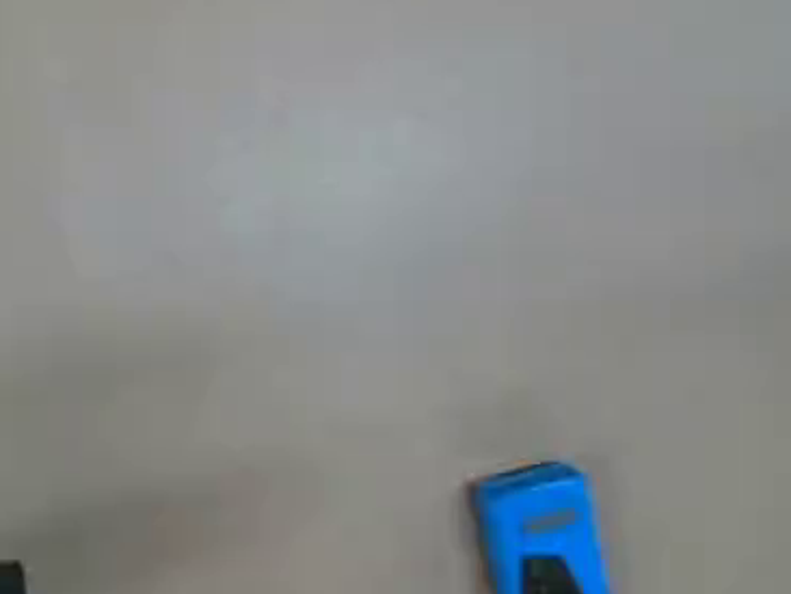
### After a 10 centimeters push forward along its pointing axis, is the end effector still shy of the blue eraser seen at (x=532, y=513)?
Yes

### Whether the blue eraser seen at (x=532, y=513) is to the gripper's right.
Yes

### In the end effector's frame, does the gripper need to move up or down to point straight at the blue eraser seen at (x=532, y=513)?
Down

